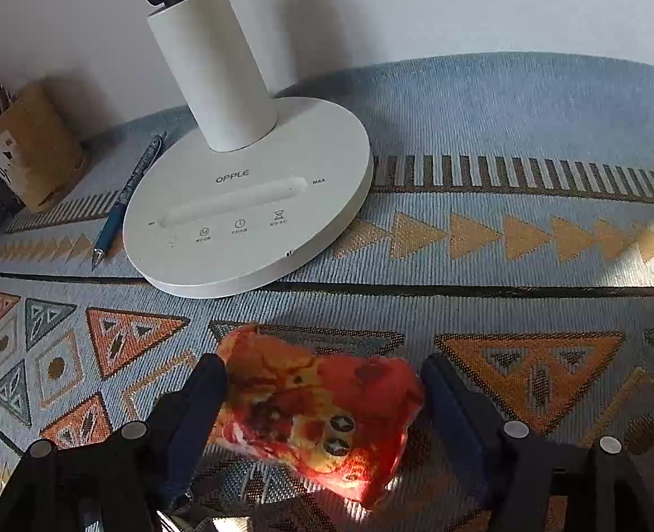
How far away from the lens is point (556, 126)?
0.174 metres

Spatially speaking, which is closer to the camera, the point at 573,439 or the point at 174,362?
the point at 573,439

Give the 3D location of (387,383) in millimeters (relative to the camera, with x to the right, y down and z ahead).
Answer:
(20, 38, 107)

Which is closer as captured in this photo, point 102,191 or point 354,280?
point 354,280

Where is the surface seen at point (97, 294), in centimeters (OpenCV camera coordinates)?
(-14.6, 1.8, 18.6)

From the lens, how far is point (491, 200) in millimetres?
160

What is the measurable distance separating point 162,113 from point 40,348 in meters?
0.230

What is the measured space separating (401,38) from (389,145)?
85mm

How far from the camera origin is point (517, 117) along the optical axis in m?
0.184

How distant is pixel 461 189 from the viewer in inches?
6.61

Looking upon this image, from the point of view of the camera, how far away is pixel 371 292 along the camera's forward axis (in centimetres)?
14.7

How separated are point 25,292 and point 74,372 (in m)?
0.130

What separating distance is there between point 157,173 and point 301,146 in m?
0.104

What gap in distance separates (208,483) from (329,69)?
26.5cm

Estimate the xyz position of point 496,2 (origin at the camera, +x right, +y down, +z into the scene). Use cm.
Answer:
(11.1, -17.1, 15.8)

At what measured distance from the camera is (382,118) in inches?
8.32

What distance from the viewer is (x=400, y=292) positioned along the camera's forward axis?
0.144 meters

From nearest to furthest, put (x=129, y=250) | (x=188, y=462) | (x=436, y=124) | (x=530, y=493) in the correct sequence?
(x=530, y=493) < (x=188, y=462) < (x=129, y=250) < (x=436, y=124)

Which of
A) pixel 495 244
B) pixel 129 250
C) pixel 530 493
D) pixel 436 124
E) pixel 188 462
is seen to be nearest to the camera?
pixel 530 493

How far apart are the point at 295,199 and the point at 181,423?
11.6 cm

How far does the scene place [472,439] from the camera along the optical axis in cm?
7.3

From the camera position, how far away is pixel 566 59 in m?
0.169
